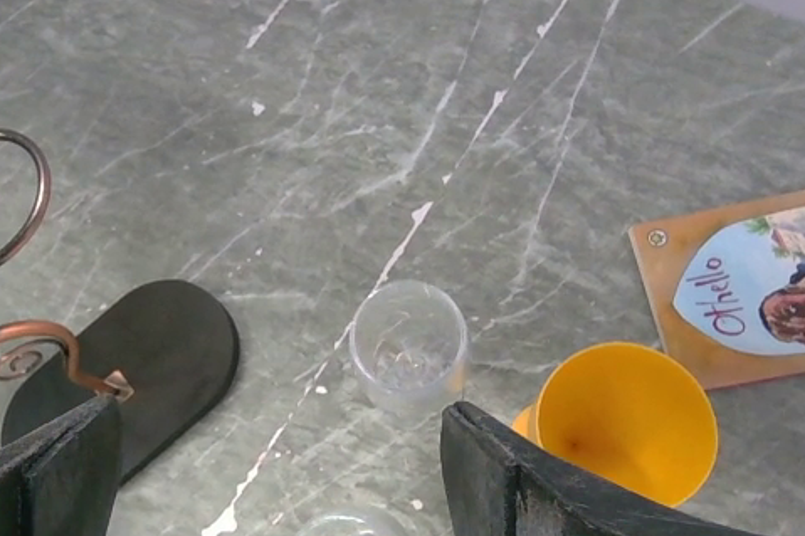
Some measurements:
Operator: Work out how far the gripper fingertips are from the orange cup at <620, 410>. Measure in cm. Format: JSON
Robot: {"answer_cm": 28.3}
